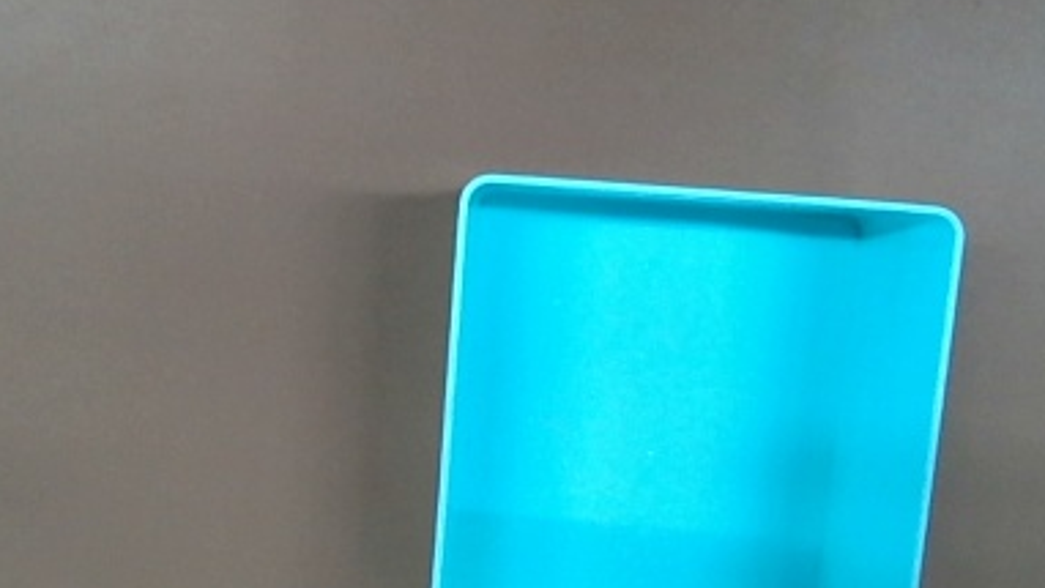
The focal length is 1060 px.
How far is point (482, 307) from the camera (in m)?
0.608
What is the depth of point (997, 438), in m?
0.609
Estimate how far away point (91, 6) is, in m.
0.599
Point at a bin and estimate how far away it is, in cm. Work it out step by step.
Position in the image: (685, 397)
Edge pixels: (440, 483), (928, 519)
Span in pixels = √((928 − 440)² + (519 − 483)²) = 489 px
True span ≈ 26.0 cm
Depth = focal length × true span ÷ span in pixels = 1060 × 26.0 ÷ 489 = 56.4 cm
